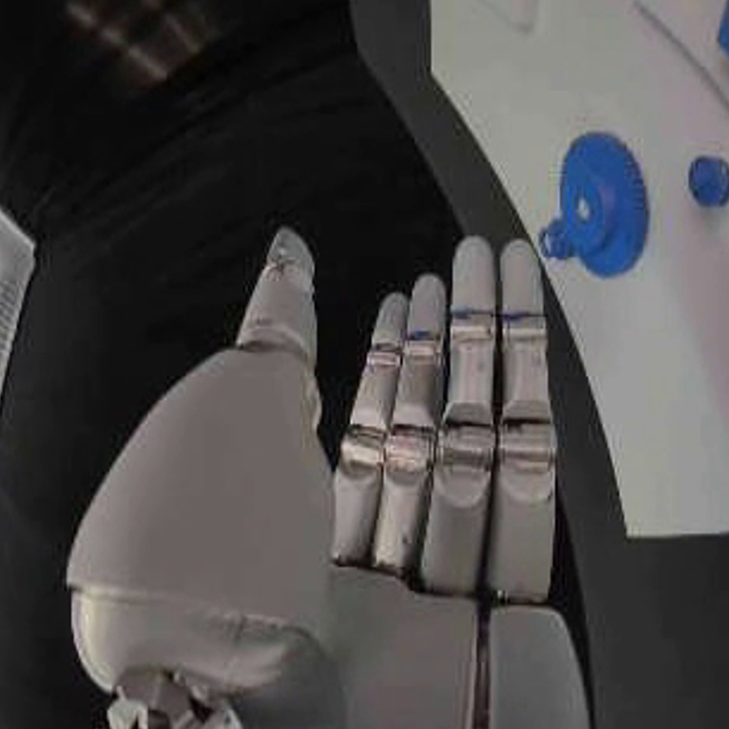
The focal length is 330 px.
Estimate depth: pixel x=275, y=217. Give it in centimetres. Just the number.
84.8
How far off is pixel x=153, y=234 from pixel x=275, y=217, in centimetres? Just the number.
45.9
Depth to pixel x=139, y=363, please. Give it in centimetres. Just the number.
78.1
Compare the depth of pixel x=41, y=260 and pixel x=422, y=184. Which is farther?
pixel x=41, y=260
Pixel x=215, y=301 is how far from the camera, in centimetres? Just the number.
80.0
